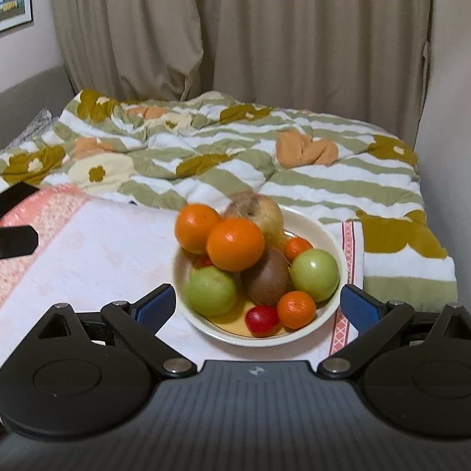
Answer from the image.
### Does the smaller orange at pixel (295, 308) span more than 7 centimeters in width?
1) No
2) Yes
1

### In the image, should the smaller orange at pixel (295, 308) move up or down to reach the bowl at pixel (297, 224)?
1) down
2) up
2

